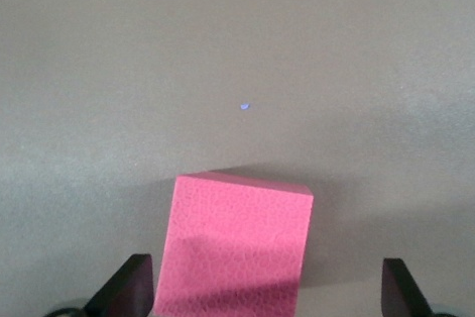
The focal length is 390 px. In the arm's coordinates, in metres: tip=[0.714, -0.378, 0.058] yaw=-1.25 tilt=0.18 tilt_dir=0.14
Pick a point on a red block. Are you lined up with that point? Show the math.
Red block: pixel (234, 251)
Spot straight below the gripper: (268, 277)
Gap right in the picture ≈ -0.014 m
Gap up in the picture ≈ 0.011 m
Picture right, in the arm's axes = (cos(yaw), sin(yaw)) = (cos(-1.25), sin(-1.25)) = (0.315, -0.949)
Picture up, in the arm's axes = (-sin(yaw), cos(yaw)) = (0.949, 0.315)
Move = gap right · picture right + gap up · picture up = -0.014 · (0.315, -0.949) + 0.011 · (0.949, 0.315) = (0.006, 0.017) m
Target = tip + move = (0.714, -0.378) + (0.006, 0.017) = (0.720, -0.361) m
Length of the move = √(0.006² + 0.017²) = 0.018 m
Lined up (within 0.02 m)? 0.018 < 0.02, so yes
